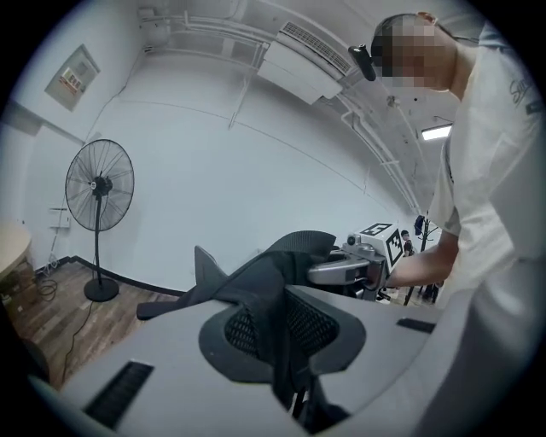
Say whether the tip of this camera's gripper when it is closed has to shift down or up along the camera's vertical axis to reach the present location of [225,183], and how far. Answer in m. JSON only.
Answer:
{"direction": "up", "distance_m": 0.446}

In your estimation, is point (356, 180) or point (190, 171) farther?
point (356, 180)

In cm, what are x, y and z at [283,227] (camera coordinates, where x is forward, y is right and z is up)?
(163.8, 11.2, -9.4)

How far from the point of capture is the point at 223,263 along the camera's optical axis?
1.373 meters

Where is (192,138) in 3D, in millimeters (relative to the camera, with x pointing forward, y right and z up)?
(1114, -891, 882)

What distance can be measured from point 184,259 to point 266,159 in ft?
4.892

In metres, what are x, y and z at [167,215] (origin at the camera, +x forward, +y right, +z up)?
(1.103, -1.106, 0.048)

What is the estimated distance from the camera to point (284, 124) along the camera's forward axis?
1511 millimetres

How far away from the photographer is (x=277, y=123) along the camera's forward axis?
1472mm

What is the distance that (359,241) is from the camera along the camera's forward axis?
224mm

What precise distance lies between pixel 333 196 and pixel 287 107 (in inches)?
59.84

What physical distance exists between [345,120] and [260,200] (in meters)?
1.692

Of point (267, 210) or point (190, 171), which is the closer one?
point (190, 171)

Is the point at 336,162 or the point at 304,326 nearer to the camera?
the point at 304,326

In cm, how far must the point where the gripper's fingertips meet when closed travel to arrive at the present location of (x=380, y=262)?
16.9

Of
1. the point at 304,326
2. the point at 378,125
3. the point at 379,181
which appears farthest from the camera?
the point at 379,181

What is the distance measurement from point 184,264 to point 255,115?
1.955 meters

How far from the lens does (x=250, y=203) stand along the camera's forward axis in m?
1.447

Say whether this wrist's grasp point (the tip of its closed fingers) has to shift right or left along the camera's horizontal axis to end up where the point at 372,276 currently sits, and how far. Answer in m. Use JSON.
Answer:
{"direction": "right", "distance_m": 0.155}

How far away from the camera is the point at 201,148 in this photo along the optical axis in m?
1.171

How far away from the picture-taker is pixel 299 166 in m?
1.656

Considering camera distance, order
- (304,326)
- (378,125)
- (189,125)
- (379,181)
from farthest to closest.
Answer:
(379,181) > (378,125) > (189,125) > (304,326)

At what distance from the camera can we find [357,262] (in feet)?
0.586

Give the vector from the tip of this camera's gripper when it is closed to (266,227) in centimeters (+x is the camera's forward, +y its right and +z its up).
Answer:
(143.6, -10.9, -3.5)

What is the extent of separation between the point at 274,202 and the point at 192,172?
3.215 ft

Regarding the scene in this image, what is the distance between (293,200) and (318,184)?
19.29 inches

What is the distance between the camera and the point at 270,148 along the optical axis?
147.6 cm
